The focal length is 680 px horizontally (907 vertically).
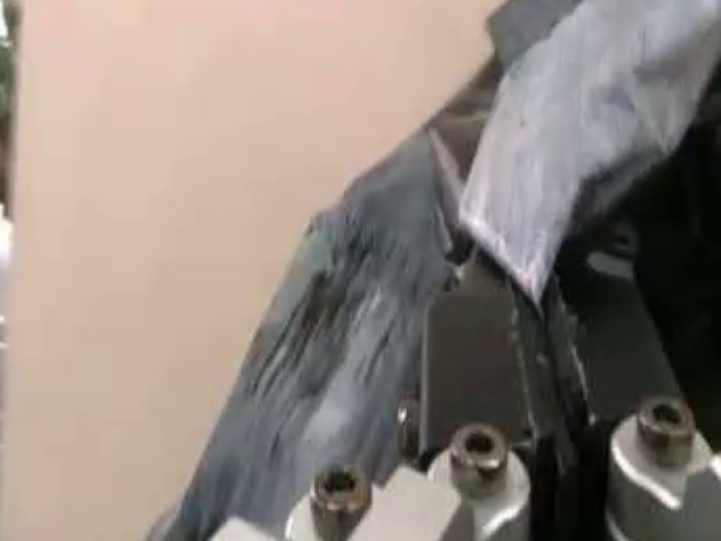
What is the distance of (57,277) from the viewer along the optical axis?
573mm

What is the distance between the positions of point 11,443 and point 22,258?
0.116 metres

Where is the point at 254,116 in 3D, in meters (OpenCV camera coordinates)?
(-0.068, -0.076, 0.457)

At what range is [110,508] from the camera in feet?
1.728

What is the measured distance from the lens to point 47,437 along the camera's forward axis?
575 millimetres

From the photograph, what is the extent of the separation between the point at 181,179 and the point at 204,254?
47 mm

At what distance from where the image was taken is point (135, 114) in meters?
0.525

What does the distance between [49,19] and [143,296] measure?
210 millimetres

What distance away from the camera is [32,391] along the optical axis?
58.9cm

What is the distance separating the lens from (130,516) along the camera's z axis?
0.513 meters

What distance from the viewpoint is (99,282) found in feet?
1.782

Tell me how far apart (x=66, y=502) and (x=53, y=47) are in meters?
0.274

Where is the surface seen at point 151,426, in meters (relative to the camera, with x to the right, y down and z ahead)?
(-0.146, 0.083, 0.503)

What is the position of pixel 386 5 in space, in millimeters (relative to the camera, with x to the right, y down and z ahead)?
(16, -117, 400)

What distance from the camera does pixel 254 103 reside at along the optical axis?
1.499 ft

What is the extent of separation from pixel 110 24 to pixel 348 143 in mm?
242

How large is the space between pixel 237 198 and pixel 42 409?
0.787 feet

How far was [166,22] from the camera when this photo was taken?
1.666ft
